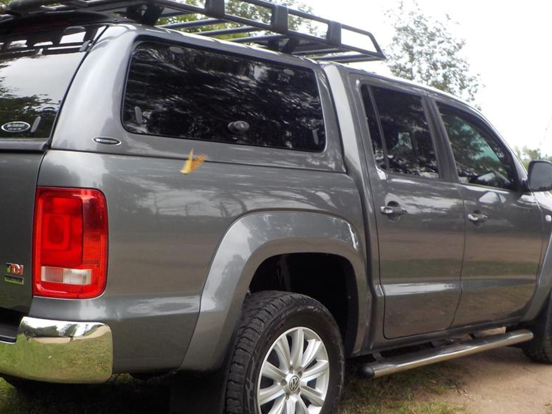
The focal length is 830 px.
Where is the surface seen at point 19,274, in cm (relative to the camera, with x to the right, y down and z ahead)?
(-95, 25, 306)

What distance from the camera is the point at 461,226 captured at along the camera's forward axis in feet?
16.0

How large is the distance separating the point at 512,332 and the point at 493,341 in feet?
1.47

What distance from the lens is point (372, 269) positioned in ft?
14.0

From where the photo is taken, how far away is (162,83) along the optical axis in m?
3.44

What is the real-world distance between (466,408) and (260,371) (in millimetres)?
1830

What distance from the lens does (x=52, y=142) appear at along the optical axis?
10.0ft

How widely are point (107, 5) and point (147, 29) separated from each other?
14.8 inches

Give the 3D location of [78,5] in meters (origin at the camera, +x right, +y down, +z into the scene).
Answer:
(-0.90, -0.91, 3.82)

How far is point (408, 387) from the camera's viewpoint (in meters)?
5.28

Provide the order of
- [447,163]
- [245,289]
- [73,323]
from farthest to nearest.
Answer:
1. [447,163]
2. [245,289]
3. [73,323]

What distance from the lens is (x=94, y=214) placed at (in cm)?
298

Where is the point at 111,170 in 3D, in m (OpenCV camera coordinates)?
(-0.61, -0.13, 3.05)

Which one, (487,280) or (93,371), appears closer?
(93,371)

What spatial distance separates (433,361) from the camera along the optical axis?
469 centimetres

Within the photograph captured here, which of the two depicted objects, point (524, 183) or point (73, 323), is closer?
point (73, 323)

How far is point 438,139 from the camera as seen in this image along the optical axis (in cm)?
497

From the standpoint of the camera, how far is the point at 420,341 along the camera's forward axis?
477 centimetres

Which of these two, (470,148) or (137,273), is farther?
(470,148)

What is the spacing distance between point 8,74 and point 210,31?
5.85 feet

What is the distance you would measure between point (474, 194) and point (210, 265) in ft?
7.39

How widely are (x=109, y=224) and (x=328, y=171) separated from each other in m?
1.42

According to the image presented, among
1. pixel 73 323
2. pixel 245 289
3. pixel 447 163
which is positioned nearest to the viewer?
pixel 73 323
